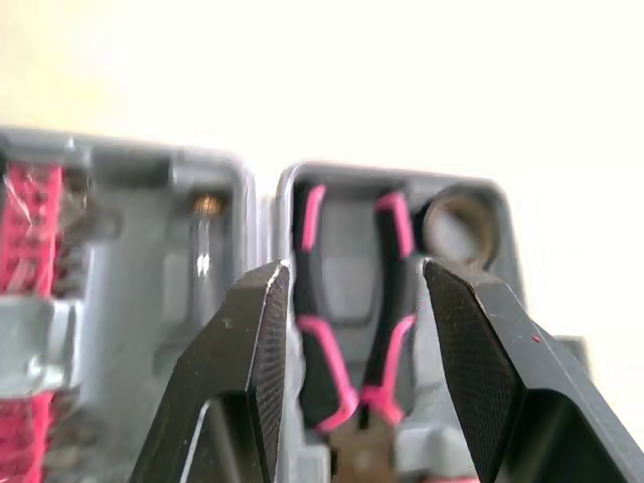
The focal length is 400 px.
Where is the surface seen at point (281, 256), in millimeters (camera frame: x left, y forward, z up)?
(16, 156, -5)

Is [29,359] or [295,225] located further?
[295,225]

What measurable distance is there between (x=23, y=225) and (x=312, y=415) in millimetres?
123

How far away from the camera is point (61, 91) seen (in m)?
0.165

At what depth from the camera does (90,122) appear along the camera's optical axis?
0.542 feet

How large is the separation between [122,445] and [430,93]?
227 millimetres

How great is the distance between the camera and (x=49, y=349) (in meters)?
0.129

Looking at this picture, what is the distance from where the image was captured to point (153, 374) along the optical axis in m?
0.144

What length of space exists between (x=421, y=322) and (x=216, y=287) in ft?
0.292

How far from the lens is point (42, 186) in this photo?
137 millimetres

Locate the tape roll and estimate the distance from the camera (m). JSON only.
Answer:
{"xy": [461, 222], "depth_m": 0.201}

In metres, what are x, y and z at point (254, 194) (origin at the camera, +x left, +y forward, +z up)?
(0.028, 0.158, 0.020)

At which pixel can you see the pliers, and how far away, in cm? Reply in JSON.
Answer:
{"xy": [313, 341], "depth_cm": 15.6}

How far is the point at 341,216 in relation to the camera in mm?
182

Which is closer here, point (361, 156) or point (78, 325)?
point (78, 325)

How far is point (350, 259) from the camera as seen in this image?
0.587ft

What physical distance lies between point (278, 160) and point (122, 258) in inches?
3.18

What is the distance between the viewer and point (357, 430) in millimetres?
154

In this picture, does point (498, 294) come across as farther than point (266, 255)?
No
